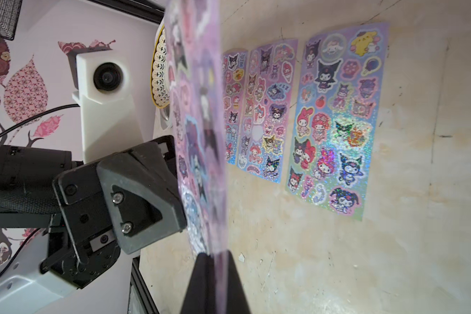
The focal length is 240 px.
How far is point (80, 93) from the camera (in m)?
0.171
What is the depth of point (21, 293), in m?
0.255
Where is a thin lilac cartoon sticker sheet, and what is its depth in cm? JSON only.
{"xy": [342, 66], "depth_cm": 24.3}
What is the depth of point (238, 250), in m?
0.355
